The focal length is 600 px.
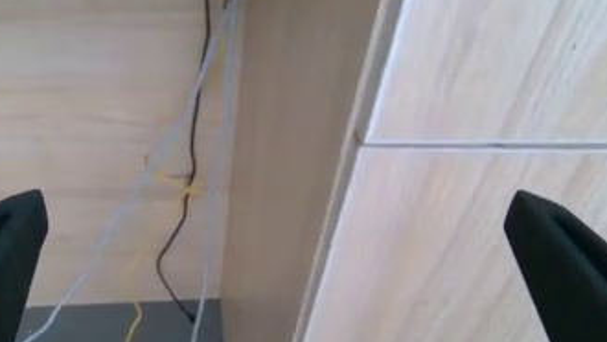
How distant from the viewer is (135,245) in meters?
1.137

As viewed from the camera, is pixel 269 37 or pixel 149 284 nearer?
pixel 269 37

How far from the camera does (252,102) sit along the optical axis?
800 millimetres

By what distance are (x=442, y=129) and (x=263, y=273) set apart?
0.382m

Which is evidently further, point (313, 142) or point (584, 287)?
point (313, 142)

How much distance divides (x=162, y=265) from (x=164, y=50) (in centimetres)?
46.9

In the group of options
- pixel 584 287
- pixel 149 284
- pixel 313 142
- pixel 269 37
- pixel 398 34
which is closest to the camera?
pixel 584 287

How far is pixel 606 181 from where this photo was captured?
447 millimetres

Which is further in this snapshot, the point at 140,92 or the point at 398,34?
the point at 140,92

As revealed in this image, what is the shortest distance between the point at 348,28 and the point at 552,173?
16.8cm

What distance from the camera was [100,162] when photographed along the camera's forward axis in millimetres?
999

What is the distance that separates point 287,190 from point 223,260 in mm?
633

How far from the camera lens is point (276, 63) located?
2.110ft

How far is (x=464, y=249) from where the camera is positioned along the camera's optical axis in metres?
0.474

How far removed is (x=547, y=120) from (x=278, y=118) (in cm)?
30.0

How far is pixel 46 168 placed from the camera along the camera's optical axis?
987mm

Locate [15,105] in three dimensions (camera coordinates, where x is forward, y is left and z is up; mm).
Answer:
(904, 433, 98)

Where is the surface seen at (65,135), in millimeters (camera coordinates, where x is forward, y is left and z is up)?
(953, 376, 56)

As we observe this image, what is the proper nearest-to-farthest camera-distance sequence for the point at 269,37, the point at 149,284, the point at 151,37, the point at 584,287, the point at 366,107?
1. the point at 584,287
2. the point at 366,107
3. the point at 269,37
4. the point at 151,37
5. the point at 149,284

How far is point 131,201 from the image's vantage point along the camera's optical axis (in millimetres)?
1064

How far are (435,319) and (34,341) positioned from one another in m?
0.911

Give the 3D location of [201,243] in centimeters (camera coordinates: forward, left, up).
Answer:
(115.5, 19.4, -14.1)

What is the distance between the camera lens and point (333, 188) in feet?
1.436
